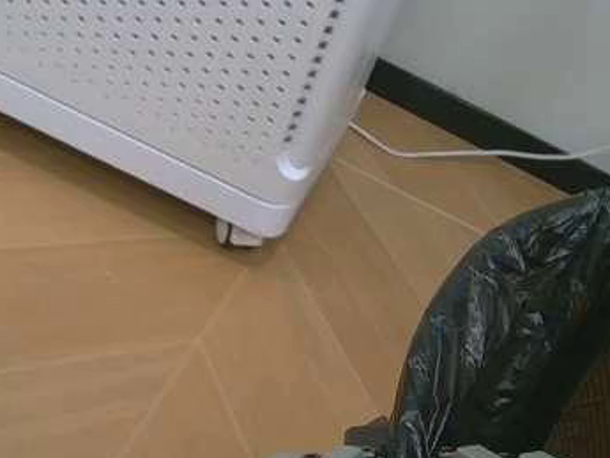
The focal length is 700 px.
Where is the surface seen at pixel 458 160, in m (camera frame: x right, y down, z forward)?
(0.242, -0.107, 1.086)

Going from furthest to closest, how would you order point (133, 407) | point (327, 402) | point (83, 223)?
point (83, 223), point (327, 402), point (133, 407)

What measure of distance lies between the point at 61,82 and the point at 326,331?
351 millimetres

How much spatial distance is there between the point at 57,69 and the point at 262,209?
0.747 feet

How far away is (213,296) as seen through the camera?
0.71m

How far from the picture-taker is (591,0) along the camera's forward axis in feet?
3.18

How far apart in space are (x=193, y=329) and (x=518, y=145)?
66.2cm

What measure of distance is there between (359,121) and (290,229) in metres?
0.31

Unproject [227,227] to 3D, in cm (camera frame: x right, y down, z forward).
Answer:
(-7.9, -0.1, 73.3)

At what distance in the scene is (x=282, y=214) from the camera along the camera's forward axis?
0.69 m

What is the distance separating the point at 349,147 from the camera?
1.01 meters

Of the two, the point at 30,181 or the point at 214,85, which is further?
the point at 30,181

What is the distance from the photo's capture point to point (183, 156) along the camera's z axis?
2.245 ft

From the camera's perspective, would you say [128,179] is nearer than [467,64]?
Yes

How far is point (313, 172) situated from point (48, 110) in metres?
0.26

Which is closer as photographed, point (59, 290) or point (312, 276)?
point (59, 290)

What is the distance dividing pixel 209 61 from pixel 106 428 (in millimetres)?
319

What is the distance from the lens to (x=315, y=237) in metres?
0.83

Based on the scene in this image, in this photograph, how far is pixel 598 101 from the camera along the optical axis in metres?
1.03

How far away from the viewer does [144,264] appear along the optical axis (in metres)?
0.71

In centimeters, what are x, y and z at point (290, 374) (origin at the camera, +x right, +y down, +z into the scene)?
(-1.3, 14.0, 66.4)

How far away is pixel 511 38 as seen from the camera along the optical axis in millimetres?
1033

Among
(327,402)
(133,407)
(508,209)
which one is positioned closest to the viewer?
(133,407)
